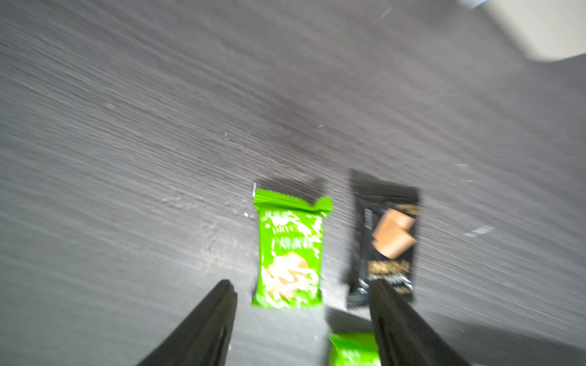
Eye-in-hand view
Prompt: If the image is rotated 180 degrees, which side of the green packet at x=290, y=220 does the black packet at x=381, y=196 end up on: left or right?
Response: left

Prompt: After rotating the image a quarter turn to the left, would the green packet at x=290, y=220 sit below or above the black packet at x=381, y=196?
Response: below

